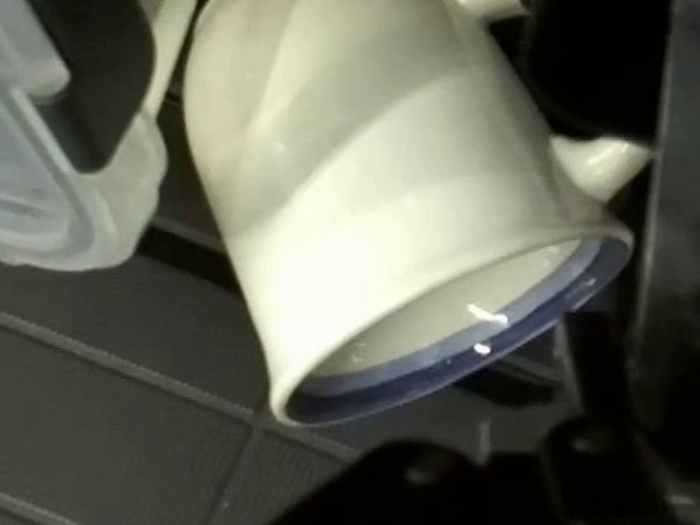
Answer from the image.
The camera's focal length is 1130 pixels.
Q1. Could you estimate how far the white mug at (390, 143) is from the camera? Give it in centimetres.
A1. about 23cm

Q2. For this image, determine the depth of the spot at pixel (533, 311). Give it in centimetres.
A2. about 29cm

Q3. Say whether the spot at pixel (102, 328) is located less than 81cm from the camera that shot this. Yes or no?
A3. yes

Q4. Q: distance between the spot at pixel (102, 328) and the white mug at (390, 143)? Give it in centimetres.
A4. about 15cm

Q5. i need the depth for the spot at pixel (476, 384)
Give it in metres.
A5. about 0.31m

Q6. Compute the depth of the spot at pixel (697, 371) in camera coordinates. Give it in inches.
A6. about 6in

